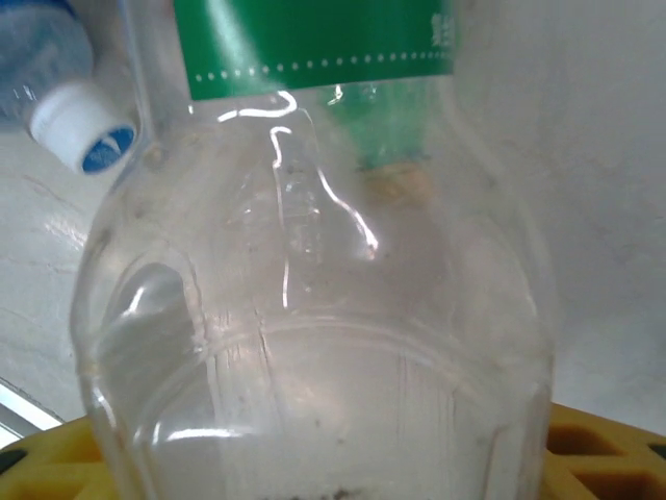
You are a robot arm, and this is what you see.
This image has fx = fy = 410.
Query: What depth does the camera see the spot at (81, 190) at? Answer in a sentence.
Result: Seen from the camera, the spot at (81, 190) lies at a depth of 19.2 centimetres.
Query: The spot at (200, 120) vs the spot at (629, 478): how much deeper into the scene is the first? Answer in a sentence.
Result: Taking the spot at (629, 478) as the reference, the spot at (200, 120) is farther away by 14.2 centimetres.
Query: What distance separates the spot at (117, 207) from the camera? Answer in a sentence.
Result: The camera sees the spot at (117, 207) at a depth of 19.9 centimetres.
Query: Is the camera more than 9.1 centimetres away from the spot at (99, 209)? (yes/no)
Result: yes
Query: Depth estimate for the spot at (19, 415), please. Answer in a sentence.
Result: The spot at (19, 415) lies at roughly 20.1 centimetres from the camera.
